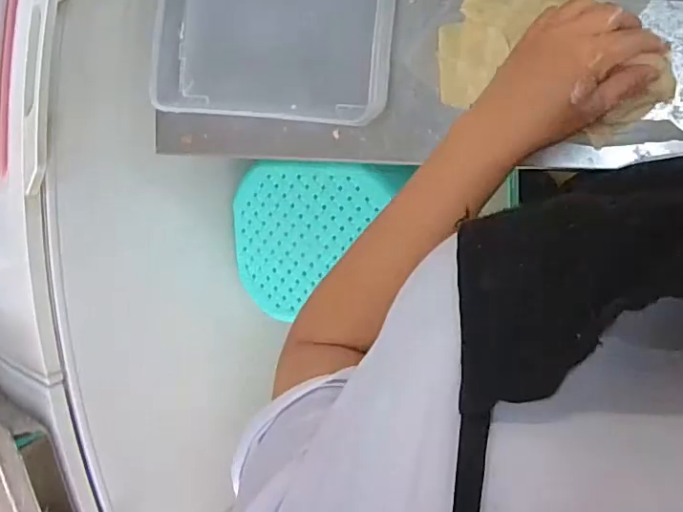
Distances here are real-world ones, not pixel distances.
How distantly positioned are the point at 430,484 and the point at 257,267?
798 millimetres

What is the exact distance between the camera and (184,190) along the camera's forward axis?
100.6 centimetres

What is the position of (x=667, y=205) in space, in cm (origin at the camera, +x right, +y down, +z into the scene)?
(14.9, -2.1, 24.0)

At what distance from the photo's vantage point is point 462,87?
0.489 meters

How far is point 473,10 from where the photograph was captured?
472 millimetres

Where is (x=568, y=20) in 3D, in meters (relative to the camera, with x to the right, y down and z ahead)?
(0.148, -0.159, 0.351)

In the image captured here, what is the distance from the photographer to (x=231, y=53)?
0.626m

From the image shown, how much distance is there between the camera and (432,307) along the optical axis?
0.852 ft

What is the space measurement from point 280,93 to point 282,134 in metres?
0.043

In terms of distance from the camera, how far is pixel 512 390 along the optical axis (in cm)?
20.7

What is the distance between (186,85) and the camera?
657mm

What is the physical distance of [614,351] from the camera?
0.199m

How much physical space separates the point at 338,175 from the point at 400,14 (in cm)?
36.9

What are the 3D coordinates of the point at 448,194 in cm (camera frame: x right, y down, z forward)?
(6.8, -3.9, 36.8)

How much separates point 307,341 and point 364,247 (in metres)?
0.076

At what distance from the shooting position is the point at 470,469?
0.194 meters
